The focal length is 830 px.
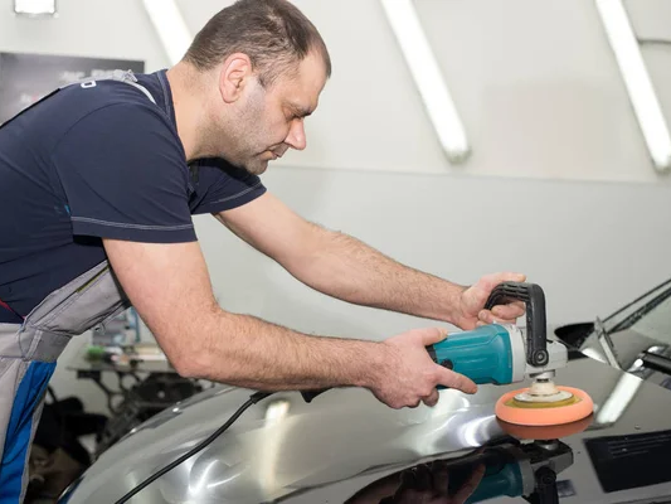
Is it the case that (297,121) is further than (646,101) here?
No

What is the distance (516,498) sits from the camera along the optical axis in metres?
1.31

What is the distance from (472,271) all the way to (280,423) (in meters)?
2.82

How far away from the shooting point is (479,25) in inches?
170

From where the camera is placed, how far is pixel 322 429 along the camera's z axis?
174cm

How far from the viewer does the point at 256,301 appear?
14.2ft

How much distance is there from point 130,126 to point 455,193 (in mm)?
3132

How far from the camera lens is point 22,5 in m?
4.07

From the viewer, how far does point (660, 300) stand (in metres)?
2.22

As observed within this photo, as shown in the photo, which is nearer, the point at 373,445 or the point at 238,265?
the point at 373,445

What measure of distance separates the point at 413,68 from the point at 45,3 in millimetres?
1847

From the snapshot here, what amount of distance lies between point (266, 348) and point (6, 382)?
53 cm

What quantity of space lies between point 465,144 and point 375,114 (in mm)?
506

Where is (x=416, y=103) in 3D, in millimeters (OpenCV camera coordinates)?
(421, -773, 4343)

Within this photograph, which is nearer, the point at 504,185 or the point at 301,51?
the point at 301,51

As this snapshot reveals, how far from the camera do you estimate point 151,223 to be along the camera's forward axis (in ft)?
4.76

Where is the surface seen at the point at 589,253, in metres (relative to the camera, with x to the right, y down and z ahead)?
(1.40, 0.01, 4.55)

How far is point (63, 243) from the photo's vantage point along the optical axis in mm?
1610

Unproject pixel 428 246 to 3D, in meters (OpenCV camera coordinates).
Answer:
(0.50, -0.03, 4.44)

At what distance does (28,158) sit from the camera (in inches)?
60.0

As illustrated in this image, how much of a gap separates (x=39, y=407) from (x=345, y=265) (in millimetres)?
838
